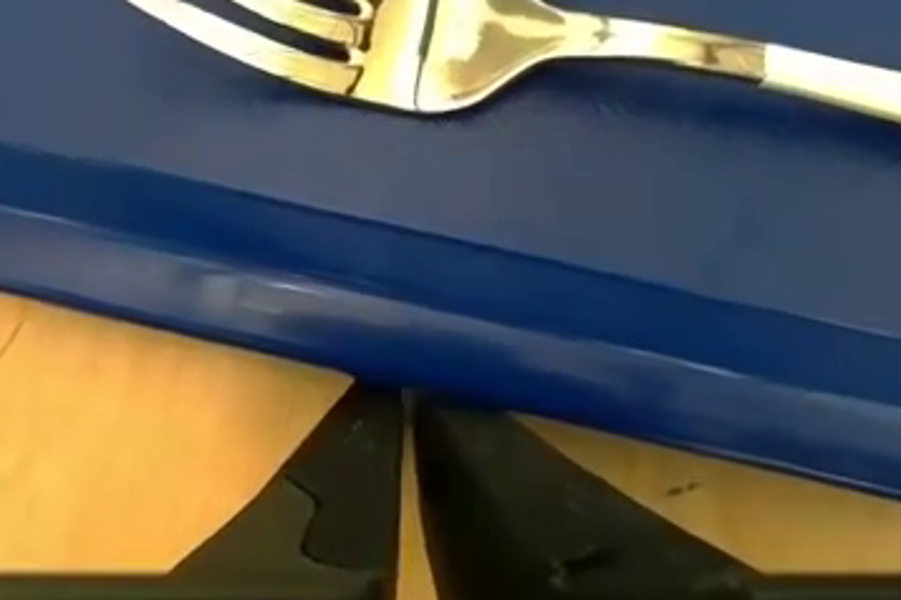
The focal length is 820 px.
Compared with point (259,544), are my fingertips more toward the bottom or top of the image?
top
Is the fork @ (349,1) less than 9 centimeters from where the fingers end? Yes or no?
yes
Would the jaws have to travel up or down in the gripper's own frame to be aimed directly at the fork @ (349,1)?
up
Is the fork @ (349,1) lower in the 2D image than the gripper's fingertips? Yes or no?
no
